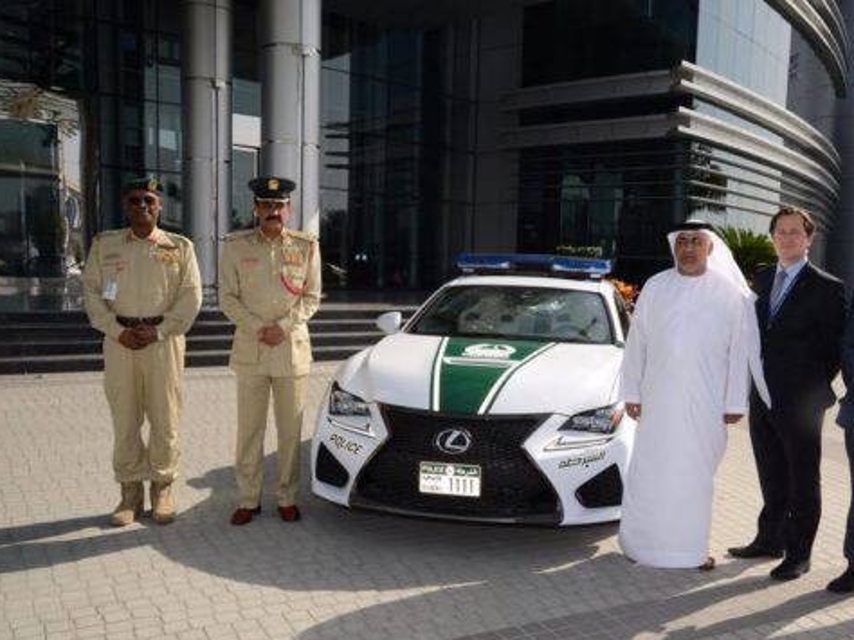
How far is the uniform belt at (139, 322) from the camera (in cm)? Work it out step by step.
Edge pixels: (116, 321), (163, 321)
Physical size ≈ 27.5 cm
Apparent size = 163 - 116 = 47 px
Focal length ≈ 840 px
Distance = focal length * physical size / apparent size = 840 * 27.5 / 47 = 491.5 cm
